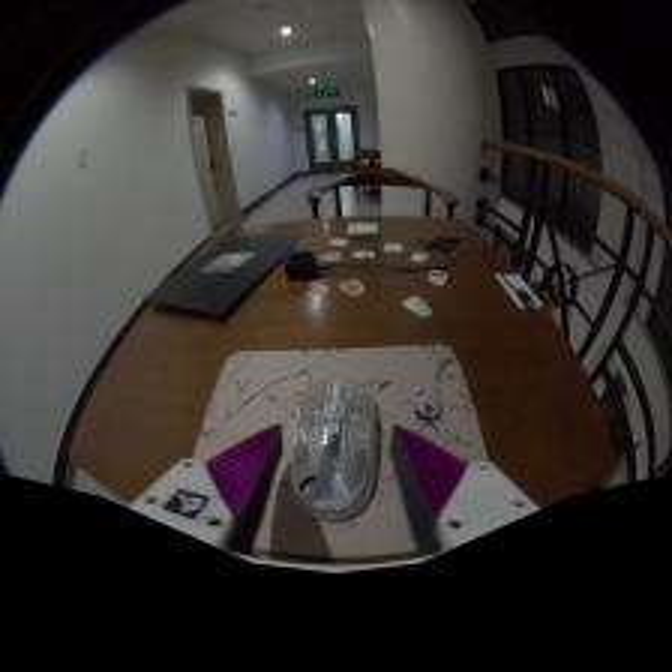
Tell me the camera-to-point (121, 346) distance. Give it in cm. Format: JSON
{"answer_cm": 33.9}

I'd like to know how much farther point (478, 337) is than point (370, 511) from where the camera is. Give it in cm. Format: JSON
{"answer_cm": 13.0}

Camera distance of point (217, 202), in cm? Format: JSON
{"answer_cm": 308.4}

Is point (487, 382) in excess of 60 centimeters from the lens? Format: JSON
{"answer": false}

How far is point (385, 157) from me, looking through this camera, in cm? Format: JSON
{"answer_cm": 147.5}

